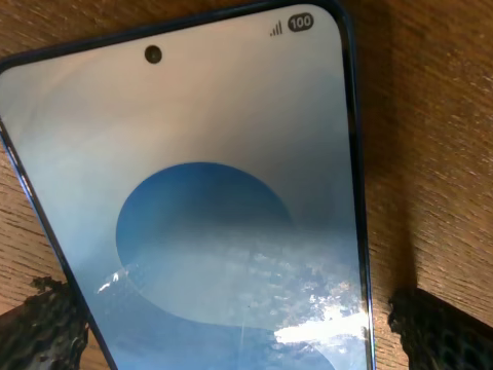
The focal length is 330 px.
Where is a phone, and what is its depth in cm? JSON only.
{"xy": [178, 124], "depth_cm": 7.8}
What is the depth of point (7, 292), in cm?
9.7
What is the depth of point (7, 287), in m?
0.10
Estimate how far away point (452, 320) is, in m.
0.08
